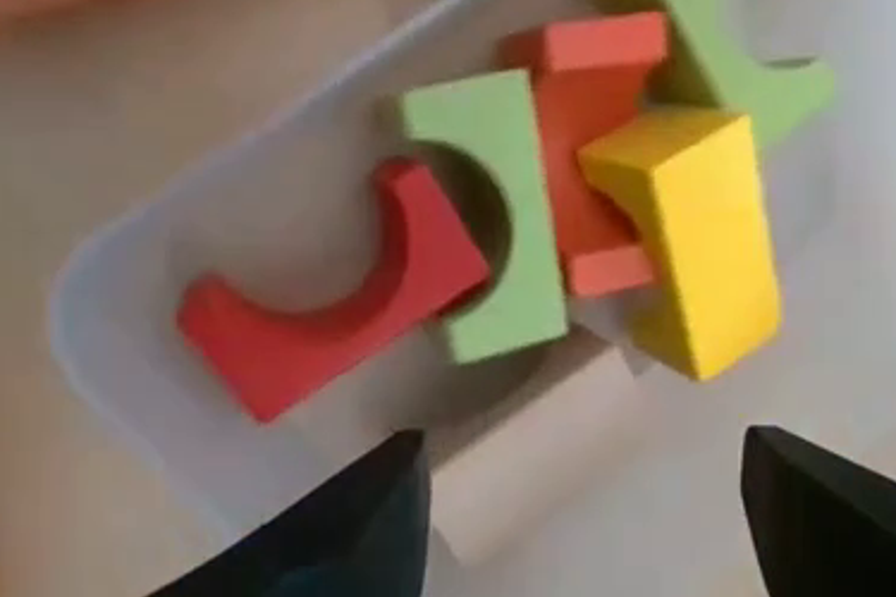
Does the green block at (469,115) appear on the left or right relative to the tool tip?
a: right
b: left
b
What's the remaining forward stroke to the green block at (469,115)?
a: 0.05 meters
b: 0.08 meters
b
In the picture from the camera on the wrist, what's the up/down difference between the green block at (469,115) and the gripper's direction line?
a: 0.04 meters up
b: 0.04 meters down
a
